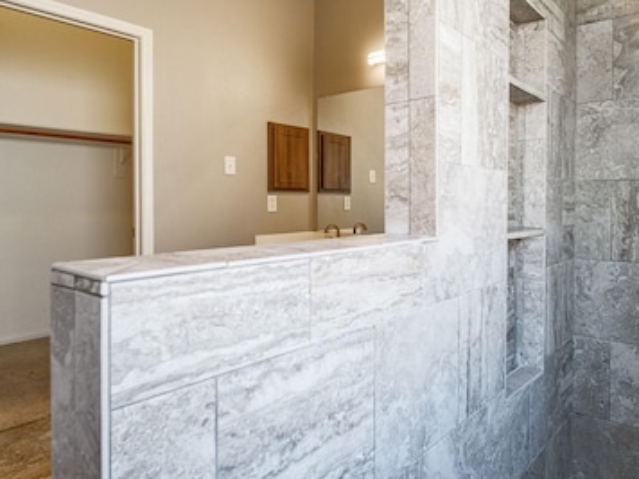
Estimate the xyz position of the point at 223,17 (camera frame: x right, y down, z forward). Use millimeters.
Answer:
(-564, -1395, 2978)

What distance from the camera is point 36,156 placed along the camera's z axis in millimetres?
4103

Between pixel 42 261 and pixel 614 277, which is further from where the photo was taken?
pixel 42 261

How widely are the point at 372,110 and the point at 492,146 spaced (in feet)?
6.34

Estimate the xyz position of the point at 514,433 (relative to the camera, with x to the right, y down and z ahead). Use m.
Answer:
(0.63, 0.61, 1.43)

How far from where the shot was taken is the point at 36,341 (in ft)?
13.5

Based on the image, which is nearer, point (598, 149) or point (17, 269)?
point (598, 149)

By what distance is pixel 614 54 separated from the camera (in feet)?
5.29

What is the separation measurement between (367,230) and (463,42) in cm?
206

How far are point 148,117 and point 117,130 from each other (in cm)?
163

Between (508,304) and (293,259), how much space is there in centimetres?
109

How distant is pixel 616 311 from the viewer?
1685 millimetres

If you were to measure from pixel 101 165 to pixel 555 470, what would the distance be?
4132 millimetres

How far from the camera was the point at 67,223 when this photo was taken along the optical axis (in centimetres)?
430

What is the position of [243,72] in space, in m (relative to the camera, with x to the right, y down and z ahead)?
(-0.46, -1.09, 3.08)

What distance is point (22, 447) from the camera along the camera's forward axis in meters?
2.39

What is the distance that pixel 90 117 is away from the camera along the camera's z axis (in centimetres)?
404

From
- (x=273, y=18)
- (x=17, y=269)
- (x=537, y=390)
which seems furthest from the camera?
(x=17, y=269)

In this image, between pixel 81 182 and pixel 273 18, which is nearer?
pixel 273 18

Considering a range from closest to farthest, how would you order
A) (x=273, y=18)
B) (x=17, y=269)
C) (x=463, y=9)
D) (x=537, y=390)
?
1. (x=463, y=9)
2. (x=537, y=390)
3. (x=273, y=18)
4. (x=17, y=269)

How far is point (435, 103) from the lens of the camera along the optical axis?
1048 mm

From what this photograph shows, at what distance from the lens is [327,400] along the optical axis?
89 centimetres

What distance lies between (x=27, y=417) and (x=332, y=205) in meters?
1.99
